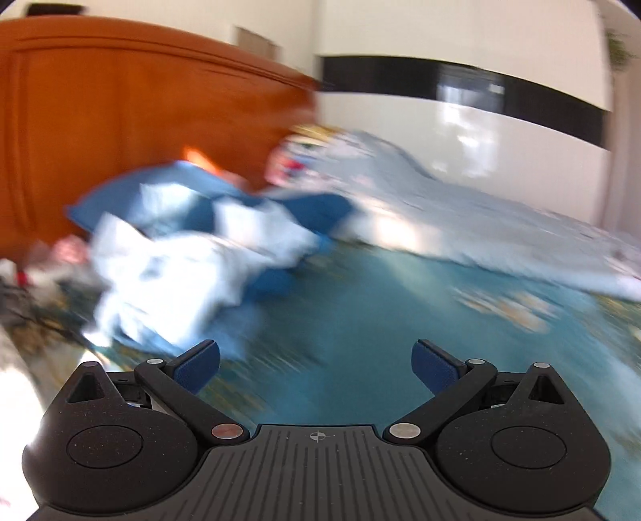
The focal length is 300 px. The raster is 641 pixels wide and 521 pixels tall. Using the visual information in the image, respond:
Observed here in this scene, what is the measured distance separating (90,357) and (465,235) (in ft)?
2.38

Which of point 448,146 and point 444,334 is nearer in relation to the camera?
point 444,334

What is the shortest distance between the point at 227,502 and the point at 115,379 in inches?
2.59

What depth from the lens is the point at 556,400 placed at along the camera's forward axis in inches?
2.57

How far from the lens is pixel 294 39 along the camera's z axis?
1.36 m

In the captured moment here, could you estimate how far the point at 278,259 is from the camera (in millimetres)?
426

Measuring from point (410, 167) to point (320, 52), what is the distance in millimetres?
1156

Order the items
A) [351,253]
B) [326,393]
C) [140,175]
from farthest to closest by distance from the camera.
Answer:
1. [351,253]
2. [140,175]
3. [326,393]

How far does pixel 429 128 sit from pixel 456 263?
1.42 m

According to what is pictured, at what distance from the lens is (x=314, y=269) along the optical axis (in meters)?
0.55

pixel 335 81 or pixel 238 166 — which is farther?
pixel 335 81

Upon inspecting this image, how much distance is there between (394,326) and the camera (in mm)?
398

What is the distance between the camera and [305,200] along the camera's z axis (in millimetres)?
459

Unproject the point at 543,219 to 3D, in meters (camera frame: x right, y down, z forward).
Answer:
(0.785, -0.191, 0.814)

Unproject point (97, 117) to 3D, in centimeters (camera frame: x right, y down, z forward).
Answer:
(-46.7, -33.4, 44.4)

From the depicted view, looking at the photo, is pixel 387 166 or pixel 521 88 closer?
pixel 387 166

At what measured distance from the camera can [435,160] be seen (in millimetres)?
1693

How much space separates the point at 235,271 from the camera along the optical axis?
1.094 feet

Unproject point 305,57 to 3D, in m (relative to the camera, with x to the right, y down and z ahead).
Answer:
(-0.073, -1.370, 1.529)

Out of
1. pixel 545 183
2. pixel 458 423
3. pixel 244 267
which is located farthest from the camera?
pixel 545 183

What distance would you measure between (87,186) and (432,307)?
0.70 m

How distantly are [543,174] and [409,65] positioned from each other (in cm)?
109.8

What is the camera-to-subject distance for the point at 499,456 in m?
0.05
